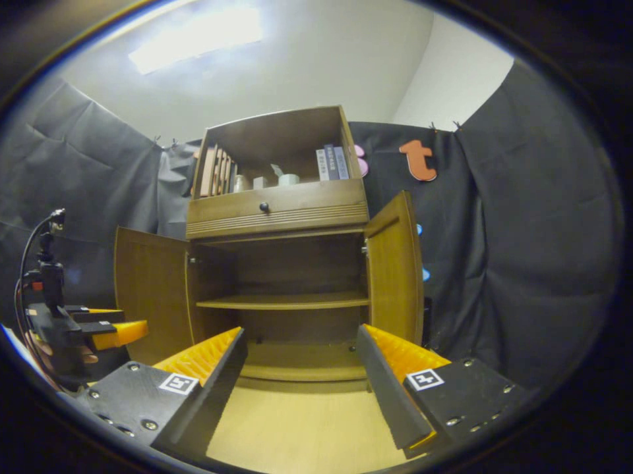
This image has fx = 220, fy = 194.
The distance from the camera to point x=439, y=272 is 33.9 inches.
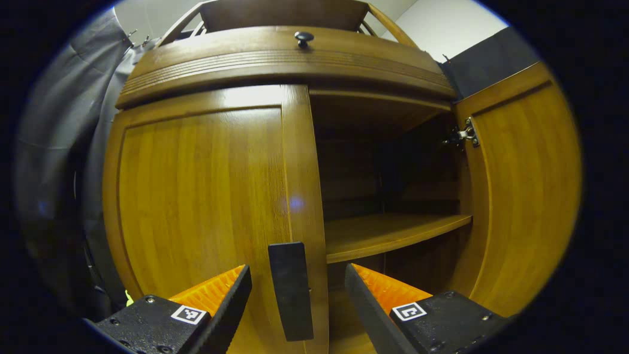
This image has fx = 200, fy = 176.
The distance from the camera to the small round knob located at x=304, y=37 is 7.3 inches.
